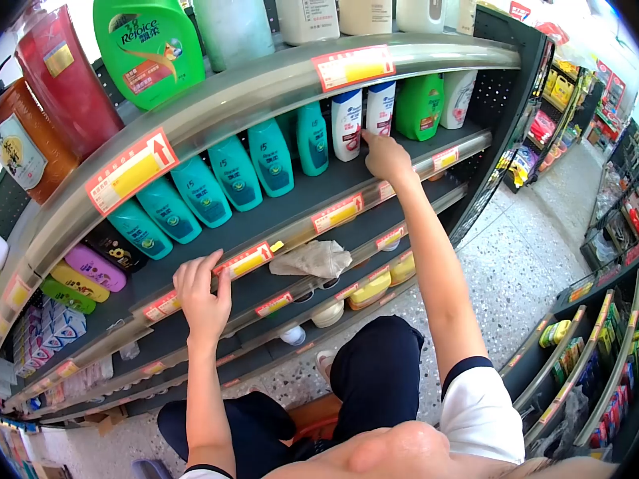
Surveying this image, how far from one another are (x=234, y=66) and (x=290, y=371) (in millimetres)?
1300

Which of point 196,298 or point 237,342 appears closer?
point 196,298

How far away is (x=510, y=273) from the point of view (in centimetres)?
131.7

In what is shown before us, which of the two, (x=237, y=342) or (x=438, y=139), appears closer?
(x=438, y=139)

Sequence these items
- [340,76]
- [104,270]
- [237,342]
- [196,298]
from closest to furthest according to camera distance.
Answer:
[340,76], [196,298], [104,270], [237,342]

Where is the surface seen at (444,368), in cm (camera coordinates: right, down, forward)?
(16.6, 16.9, 25.9)

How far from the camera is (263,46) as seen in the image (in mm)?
218

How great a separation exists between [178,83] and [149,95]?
36 millimetres

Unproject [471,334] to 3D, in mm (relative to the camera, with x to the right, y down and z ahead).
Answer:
(195, 120, 253)

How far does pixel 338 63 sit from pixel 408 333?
445 millimetres

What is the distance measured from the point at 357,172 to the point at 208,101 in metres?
0.35

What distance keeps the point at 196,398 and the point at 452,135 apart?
764 millimetres

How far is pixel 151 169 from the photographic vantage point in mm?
171

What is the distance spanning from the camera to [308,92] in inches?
7.86

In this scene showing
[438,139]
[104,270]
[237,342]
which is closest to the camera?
[104,270]

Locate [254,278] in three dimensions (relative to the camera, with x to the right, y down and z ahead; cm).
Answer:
(-16.5, 10.0, 60.7)

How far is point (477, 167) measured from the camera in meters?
0.63

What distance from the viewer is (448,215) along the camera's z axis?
797 mm

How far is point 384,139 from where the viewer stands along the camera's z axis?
374 millimetres

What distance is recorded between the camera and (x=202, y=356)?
0.30 m

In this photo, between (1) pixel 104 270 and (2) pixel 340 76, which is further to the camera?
(1) pixel 104 270

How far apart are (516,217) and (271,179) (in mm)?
2038

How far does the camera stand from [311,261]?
56.0 centimetres
